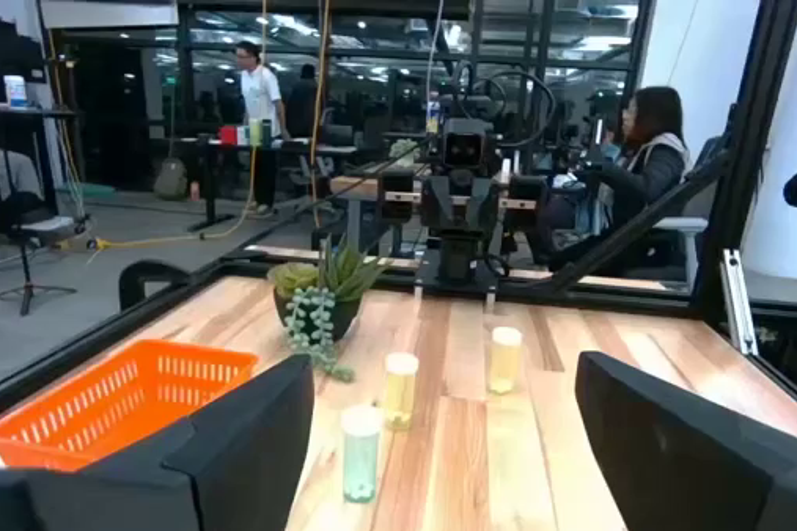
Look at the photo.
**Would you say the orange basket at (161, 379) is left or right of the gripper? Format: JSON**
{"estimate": "left"}

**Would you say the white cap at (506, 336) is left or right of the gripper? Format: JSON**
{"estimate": "right"}

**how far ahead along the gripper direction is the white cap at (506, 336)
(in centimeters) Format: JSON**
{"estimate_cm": 37.6}

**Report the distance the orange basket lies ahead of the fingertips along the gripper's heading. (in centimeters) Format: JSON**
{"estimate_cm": 28.1}

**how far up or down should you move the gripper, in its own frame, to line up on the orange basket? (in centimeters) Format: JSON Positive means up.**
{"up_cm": -16.5}

